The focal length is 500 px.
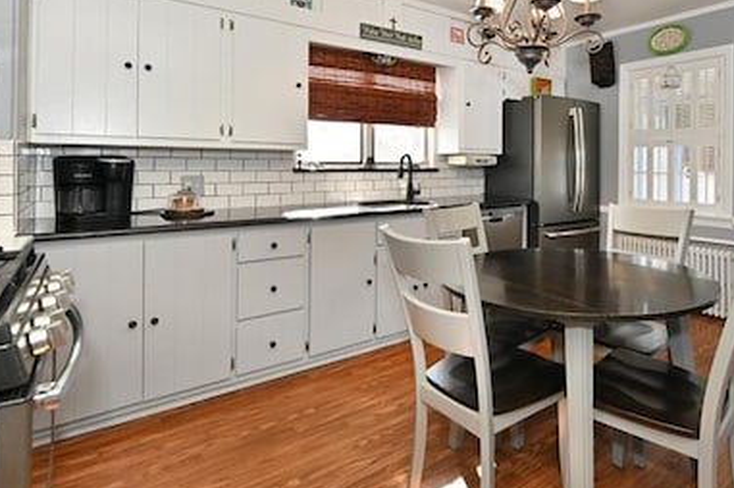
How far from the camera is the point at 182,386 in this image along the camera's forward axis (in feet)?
9.00

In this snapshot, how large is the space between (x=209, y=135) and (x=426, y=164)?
1.77 meters

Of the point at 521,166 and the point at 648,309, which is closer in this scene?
the point at 648,309

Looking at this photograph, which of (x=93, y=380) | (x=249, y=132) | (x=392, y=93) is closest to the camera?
(x=93, y=380)

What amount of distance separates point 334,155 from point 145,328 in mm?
1744

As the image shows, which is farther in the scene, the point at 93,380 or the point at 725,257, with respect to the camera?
the point at 725,257

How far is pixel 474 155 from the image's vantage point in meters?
4.08

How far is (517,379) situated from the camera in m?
1.67

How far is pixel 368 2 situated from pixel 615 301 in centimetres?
290

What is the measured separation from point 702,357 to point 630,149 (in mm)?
2031

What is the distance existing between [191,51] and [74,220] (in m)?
1.07

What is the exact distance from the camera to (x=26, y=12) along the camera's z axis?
8.44 ft

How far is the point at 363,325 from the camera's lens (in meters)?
3.28

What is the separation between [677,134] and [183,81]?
3.63 metres

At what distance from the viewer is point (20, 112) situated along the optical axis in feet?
8.28

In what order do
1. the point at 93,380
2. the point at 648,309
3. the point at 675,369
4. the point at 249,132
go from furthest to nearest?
the point at 249,132 → the point at 93,380 → the point at 675,369 → the point at 648,309

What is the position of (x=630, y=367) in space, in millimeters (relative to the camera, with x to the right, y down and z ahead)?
(932, 435, 1645)

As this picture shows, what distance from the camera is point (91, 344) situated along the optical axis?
255cm

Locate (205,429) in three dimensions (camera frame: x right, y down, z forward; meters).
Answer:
(-0.69, 0.83, 2.54)

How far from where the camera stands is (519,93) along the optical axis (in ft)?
14.2

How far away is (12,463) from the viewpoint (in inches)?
40.7

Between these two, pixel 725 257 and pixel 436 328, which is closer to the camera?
pixel 436 328

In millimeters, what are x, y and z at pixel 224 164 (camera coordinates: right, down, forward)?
(-845, -506, 3365)
